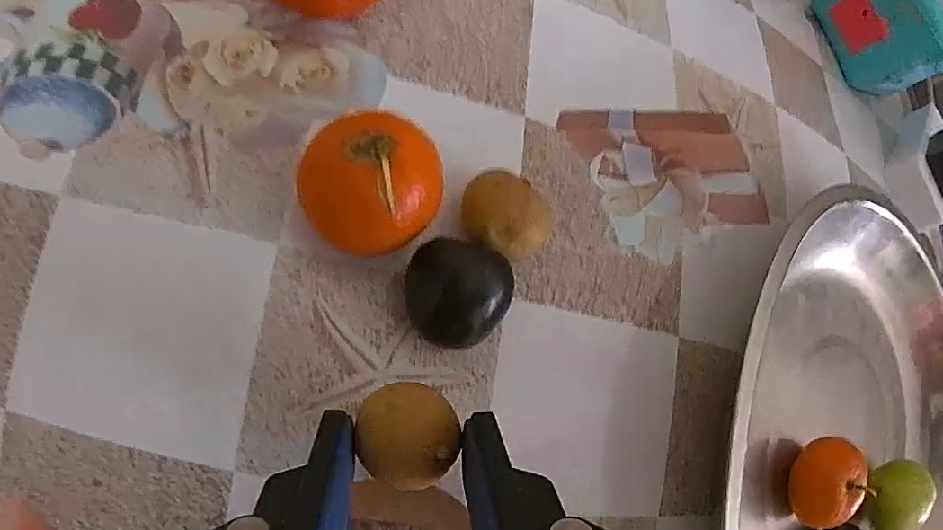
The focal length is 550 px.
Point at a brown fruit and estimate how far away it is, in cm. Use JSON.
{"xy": [504, 214], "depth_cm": 14.0}
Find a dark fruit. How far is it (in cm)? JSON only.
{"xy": [459, 283], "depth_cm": 13.2}
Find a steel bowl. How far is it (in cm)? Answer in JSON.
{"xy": [853, 352], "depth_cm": 19.4}
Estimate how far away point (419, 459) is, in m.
0.12
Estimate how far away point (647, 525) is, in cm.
15.2
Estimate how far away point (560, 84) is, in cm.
17.7
